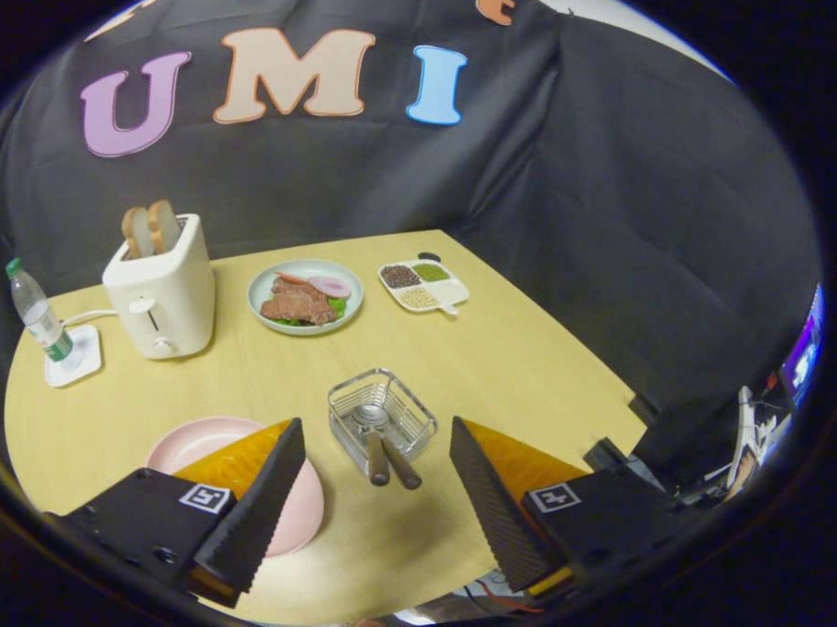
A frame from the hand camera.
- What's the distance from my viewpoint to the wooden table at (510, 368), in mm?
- 452 mm
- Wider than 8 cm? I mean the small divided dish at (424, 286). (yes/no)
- Yes
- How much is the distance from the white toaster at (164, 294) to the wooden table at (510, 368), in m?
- 0.513 m
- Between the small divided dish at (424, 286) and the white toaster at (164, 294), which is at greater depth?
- The small divided dish
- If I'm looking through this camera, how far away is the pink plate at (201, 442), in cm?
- 26.6 cm
